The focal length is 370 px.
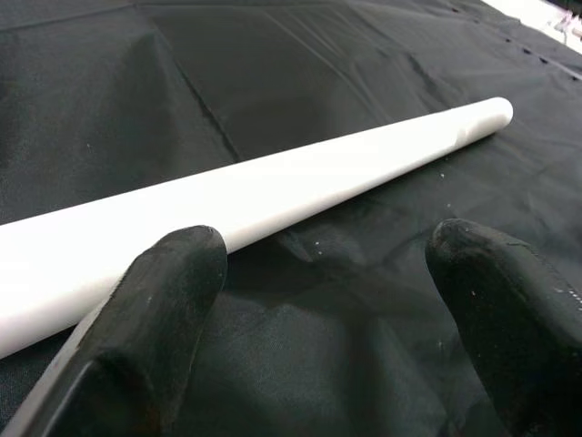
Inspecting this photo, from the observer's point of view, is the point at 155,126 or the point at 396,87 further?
the point at 396,87

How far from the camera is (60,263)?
0.10m

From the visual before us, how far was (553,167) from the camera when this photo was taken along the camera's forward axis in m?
0.25

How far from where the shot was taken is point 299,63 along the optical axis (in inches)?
9.80

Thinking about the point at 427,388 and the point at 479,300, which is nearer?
the point at 479,300

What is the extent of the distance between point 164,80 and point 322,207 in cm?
11.3

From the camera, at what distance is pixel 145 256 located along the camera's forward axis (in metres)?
0.07

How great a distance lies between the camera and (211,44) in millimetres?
238

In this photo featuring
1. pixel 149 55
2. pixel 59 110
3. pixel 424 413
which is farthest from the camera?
pixel 149 55

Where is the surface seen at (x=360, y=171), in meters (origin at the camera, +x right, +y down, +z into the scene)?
(0.030, -0.021, 0.169)

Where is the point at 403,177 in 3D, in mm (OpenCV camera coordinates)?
(56, -21, 193)

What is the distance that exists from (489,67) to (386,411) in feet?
1.18

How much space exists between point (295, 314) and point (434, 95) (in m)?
0.21

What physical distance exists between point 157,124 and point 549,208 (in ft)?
0.72

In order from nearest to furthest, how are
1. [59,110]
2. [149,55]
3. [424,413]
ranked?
[424,413]
[59,110]
[149,55]

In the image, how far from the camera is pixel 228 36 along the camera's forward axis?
25.1 centimetres

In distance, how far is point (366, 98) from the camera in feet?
0.79

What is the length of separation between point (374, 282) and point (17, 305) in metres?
0.11

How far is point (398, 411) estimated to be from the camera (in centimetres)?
11.4

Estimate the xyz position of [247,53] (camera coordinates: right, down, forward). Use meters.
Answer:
(-0.032, -0.107, 0.241)

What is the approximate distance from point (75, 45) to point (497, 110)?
25.5 centimetres

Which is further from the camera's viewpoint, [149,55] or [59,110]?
[149,55]

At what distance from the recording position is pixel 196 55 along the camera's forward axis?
223 millimetres
